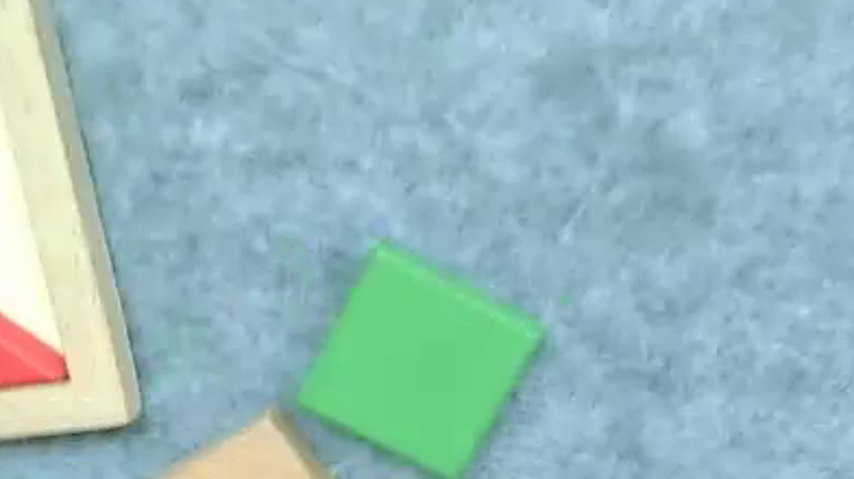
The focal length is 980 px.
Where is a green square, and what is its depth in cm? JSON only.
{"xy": [419, 366], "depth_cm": 18.3}
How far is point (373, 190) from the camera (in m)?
0.18
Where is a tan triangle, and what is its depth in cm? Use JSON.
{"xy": [260, 477], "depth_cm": 19.0}
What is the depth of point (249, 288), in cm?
19.0
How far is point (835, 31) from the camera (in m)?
0.18
